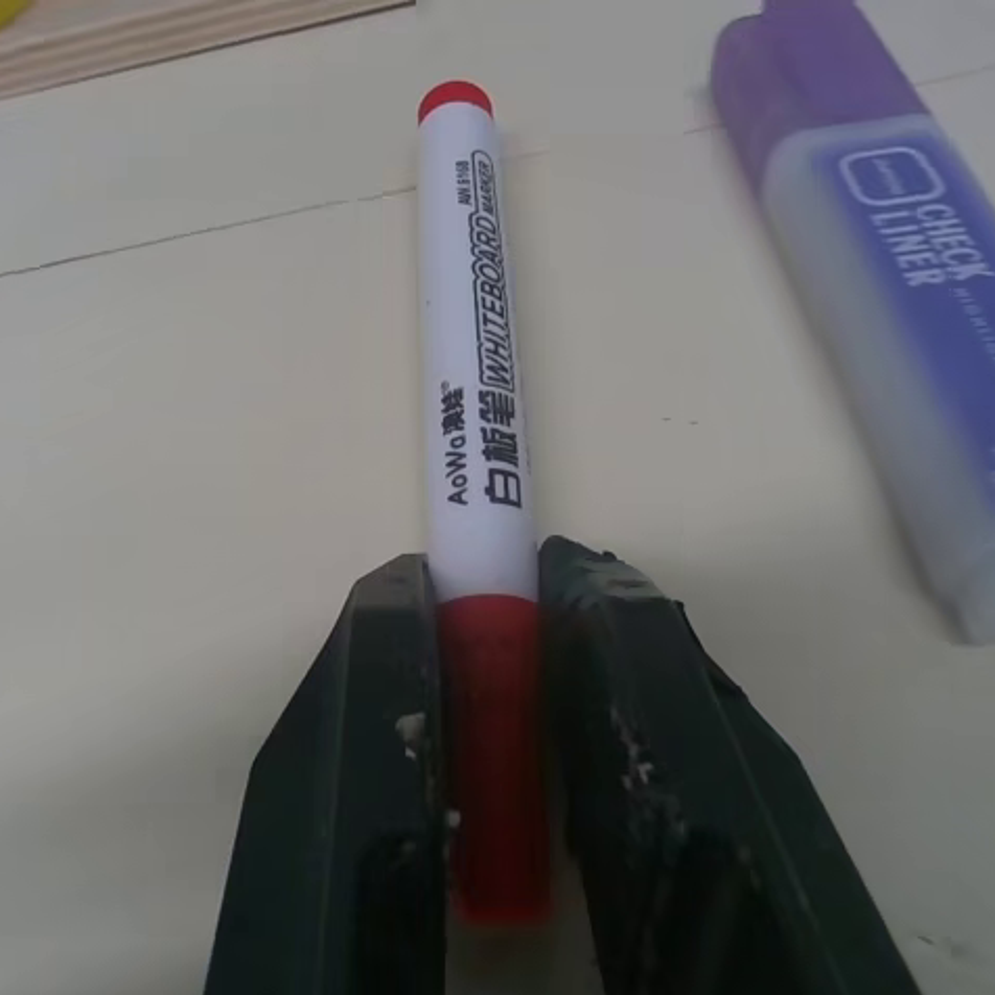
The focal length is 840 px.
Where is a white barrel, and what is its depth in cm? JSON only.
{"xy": [479, 469], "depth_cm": 10.1}
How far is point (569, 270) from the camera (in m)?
0.134
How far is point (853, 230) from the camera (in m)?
0.116
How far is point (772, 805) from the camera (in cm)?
6.2
